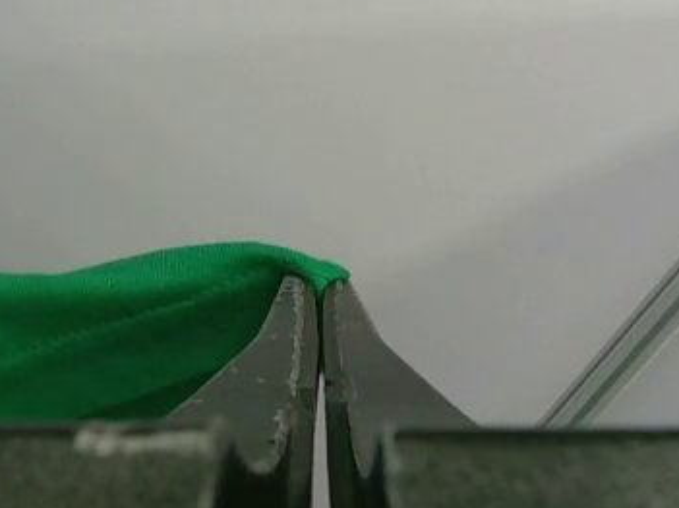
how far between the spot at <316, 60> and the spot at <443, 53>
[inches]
My estimate is 5 inches.
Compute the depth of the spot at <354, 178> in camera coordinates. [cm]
That's 73 centimeters.
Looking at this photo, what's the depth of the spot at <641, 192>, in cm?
It's roughly 72 centimeters from the lens.
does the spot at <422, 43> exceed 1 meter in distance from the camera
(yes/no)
No.
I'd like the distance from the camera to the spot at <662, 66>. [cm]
It's about 67 centimeters away.
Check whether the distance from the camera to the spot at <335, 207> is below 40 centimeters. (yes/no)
No.
